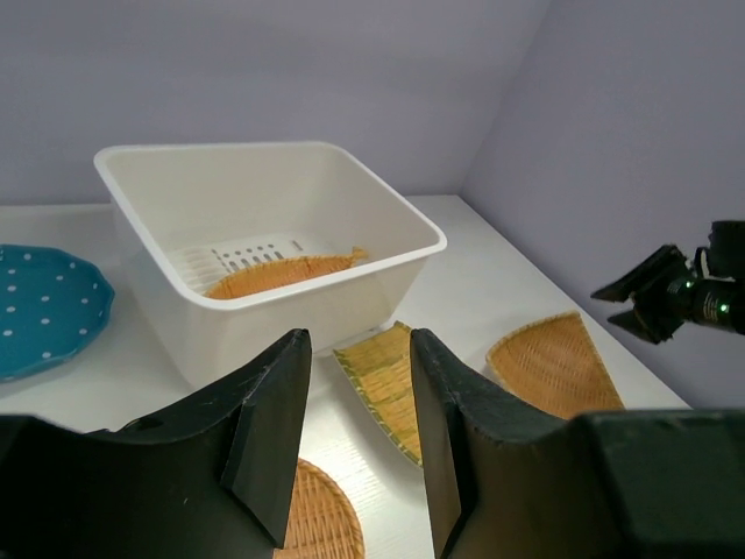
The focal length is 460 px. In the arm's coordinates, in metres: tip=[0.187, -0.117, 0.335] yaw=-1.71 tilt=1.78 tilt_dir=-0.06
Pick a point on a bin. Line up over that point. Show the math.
Bin: at (297, 312)
Spot straight below the gripper: below the image
Gap right in the image ≈ -0.009 m
Gap up in the image ≈ 0.237 m
Image right, in the arm's axes = (cos(yaw), sin(yaw)) = (cos(-1.71), sin(-1.71)) = (-0.139, -0.990)
Image up, in the arm's axes = (-sin(yaw), cos(yaw)) = (0.990, -0.139)
Move = gap right × image right + gap up × image up = -0.009 × (-0.139, -0.990) + 0.237 × (0.990, -0.139) = (0.236, -0.024) m
New position = tip + move = (0.187, -0.117) + (0.236, -0.024) = (0.423, -0.141) m
Distance to move = √(0.236² + (-0.024)²) = 0.237 m
Already lined up (within 0.02 m)? 0.237 ≥ 0.02, so no
